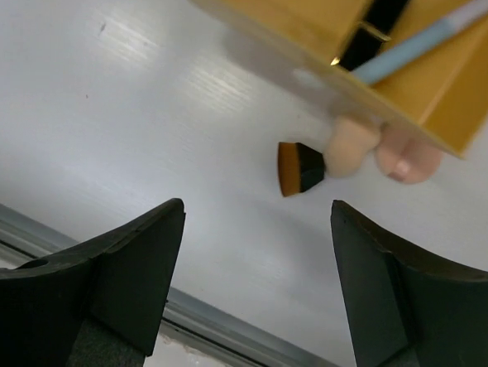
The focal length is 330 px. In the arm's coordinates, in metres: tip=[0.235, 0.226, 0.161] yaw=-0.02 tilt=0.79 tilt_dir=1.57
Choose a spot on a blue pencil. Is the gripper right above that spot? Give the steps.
Blue pencil: at (428, 34)
Spot straight below the gripper: (265, 174)
Gap right in the picture ≈ 0.099 m
Gap up in the picture ≈ 0.094 m
Picture right, in the arm's axes = (cos(yaw), sin(yaw)) = (cos(-0.02), sin(-0.02)) = (1.000, -0.020)
Picture up, in the arm's axes = (-sin(yaw), cos(yaw)) = (0.020, 1.000)
Move = gap right · picture right + gap up · picture up = 0.099 · (1.000, -0.020) + 0.094 · (0.020, 1.000) = (0.101, 0.092) m
New position = tip + move = (0.235, 0.226) + (0.101, 0.092) = (0.336, 0.318) m
Distance to move = √(0.101² + 0.092²) = 0.137 m
Lined up (within 0.02 m)? 0.137 ≥ 0.02, so no
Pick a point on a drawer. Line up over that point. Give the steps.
Drawer: at (270, 7)
Spot straight below the gripper: (265, 174)
Gap right in the picture ≈ 0.005 m
Gap up in the picture ≈ 0.118 m
Picture right, in the arm's axes = (cos(yaw), sin(yaw)) = (cos(-0.02), sin(-0.02)) = (1.000, -0.020)
Picture up, in the arm's axes = (-sin(yaw), cos(yaw)) = (0.020, 1.000)
Move = gap right · picture right + gap up · picture up = 0.005 · (1.000, -0.020) + 0.118 · (0.020, 1.000) = (0.007, 0.118) m
New position = tip + move = (0.235, 0.226) + (0.007, 0.118) = (0.242, 0.344) m
Distance to move = √(0.007² + 0.118²) = 0.118 m
Lined up to begin with (within 0.02 m)? 0.118 ≥ 0.02, so no
